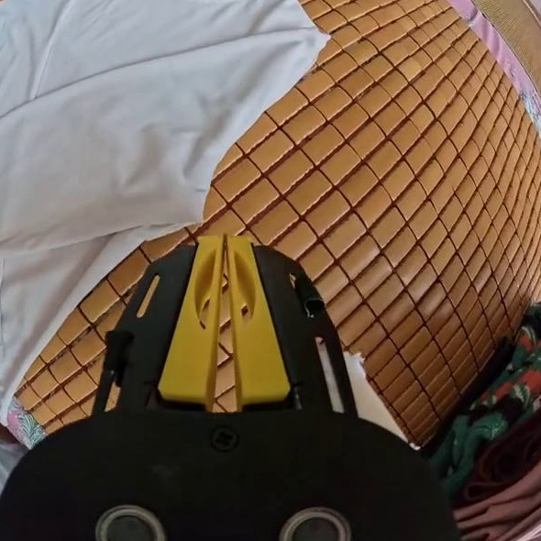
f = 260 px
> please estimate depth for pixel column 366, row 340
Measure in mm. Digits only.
262
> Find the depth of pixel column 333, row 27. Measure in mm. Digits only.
218
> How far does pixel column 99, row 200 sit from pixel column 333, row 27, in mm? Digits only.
333
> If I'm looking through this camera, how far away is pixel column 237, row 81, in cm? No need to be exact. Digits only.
21
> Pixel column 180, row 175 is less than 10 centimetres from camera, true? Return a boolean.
False
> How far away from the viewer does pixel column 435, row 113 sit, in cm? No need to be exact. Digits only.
25
